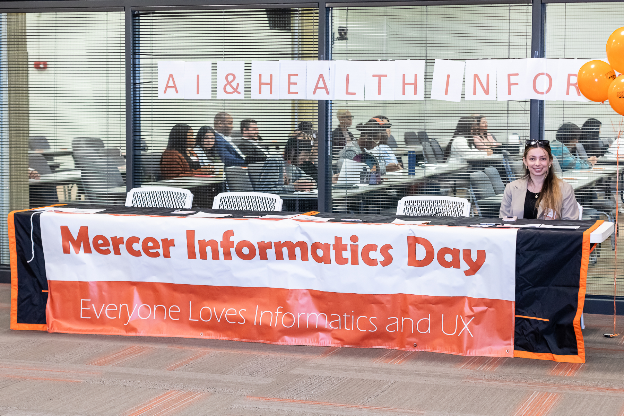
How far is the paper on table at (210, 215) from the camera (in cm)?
872.7
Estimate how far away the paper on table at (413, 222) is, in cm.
809.4
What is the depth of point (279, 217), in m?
8.60
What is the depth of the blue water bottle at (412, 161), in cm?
1084.4
